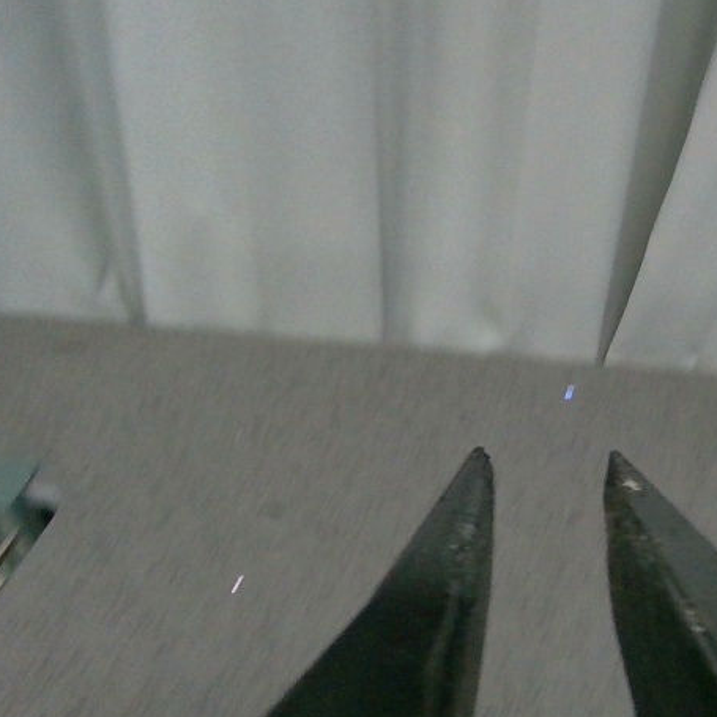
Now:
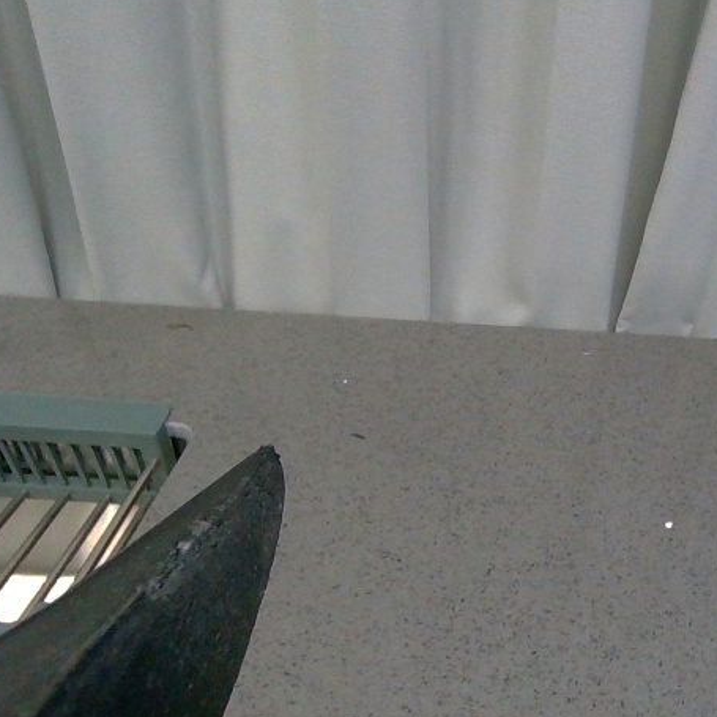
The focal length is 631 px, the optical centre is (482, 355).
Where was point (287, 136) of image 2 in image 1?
[195, 115]
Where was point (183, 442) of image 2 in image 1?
[49, 513]
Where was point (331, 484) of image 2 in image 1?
[231, 586]
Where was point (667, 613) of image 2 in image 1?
out of view
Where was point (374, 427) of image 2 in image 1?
[297, 497]
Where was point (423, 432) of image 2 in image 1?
[359, 505]
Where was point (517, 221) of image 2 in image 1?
[489, 230]
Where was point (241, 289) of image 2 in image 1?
[151, 299]
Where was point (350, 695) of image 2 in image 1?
out of view
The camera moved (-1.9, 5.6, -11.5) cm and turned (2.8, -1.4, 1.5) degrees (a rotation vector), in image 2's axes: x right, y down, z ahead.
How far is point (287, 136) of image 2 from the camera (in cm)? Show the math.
In image 1: (195, 115)
Lens distortion: small
Corrected for the turn = (195, 115) rotated by (-2.8, 1.4, -1.5) degrees = (212, 159)
Disparity in x = 212 − 287 = -75 px
Pixels from centre = 212 − 482 = -270 px
Depth = (focal length × move right − pixels from centre × move ahead) ÷ disparity = (631 × (-1.9) − (-270) × (-11.5)) ÷ (-75) = (-1198.9 − 3105) ÷ (-75) = -4303.9 ÷ (-75) = 57.4 cm
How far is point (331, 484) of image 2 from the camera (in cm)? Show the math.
In image 1: (231, 586)
Lens distortion: small
Corrected for the turn = (231, 586) rotated by (-2.8, 1.4, -1.5) degrees = (251, 626)
Disparity in y = 626 − 484 = 142 px
Pixels from centre = 626 − 355 = 271 px
Depth = (focal length × move down − pixels from centre × move ahead) ÷ disparity = (631 × 5.6 − 271 × (-11.5)) ÷ 142 = (3533.6 − (-3116.5)) ÷ 142 = 6650.1 ÷ 142 = 46.8 cm
